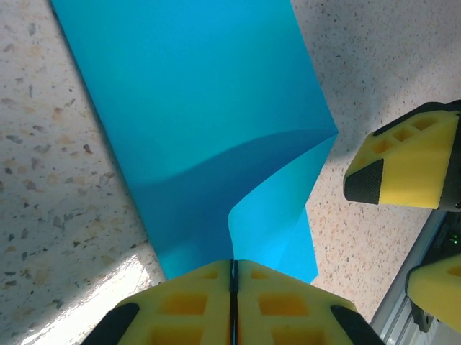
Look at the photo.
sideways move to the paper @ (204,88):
left: 1.3cm
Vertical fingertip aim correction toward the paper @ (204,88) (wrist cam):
up
